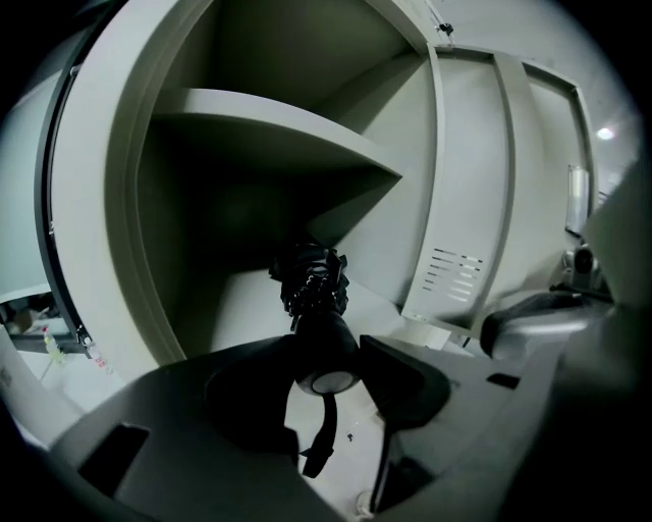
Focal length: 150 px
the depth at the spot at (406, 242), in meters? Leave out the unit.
0.204

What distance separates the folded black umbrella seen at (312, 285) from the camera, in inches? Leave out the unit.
4.7

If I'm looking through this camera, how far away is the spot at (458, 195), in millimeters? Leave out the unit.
144

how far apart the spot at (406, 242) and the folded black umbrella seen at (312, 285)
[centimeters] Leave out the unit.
15.9

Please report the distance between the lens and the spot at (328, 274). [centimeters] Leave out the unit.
12.7

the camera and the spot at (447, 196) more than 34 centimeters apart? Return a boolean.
False

